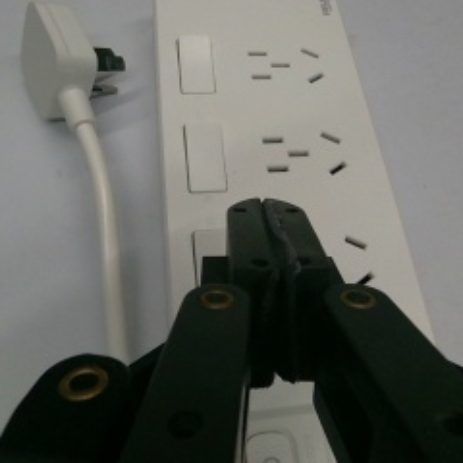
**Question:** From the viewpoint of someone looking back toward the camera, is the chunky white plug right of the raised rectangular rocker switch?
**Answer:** yes

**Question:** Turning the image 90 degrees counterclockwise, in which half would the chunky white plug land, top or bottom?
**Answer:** bottom

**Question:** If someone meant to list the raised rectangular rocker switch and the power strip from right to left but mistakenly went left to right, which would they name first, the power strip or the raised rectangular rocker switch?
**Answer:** the raised rectangular rocker switch

